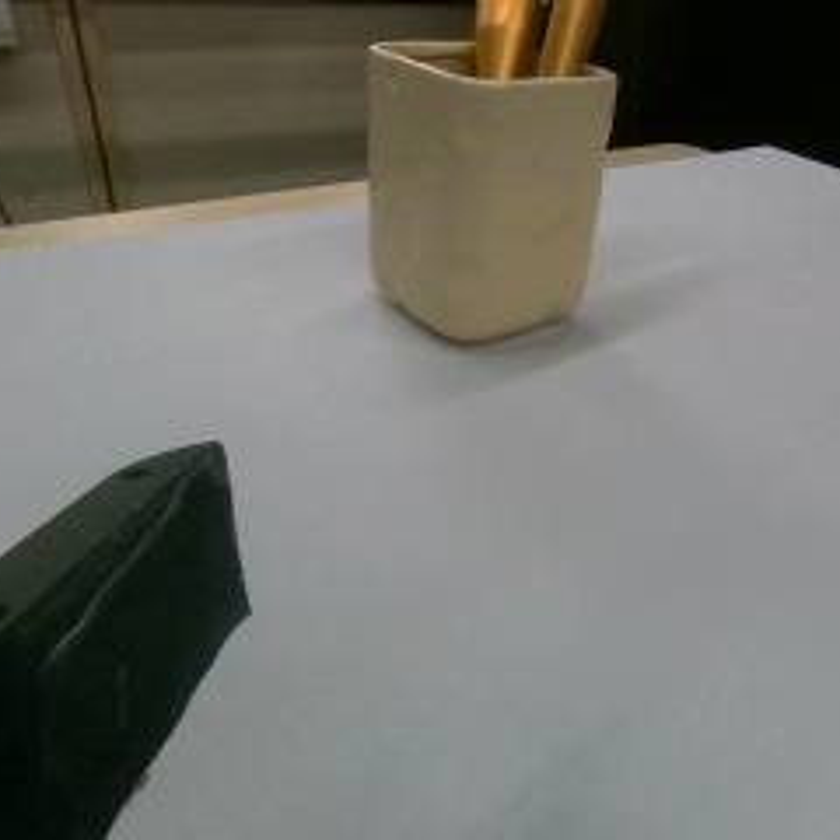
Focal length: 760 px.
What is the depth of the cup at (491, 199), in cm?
30.4
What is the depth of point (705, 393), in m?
0.318
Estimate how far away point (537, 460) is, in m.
0.268
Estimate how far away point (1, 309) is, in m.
0.319
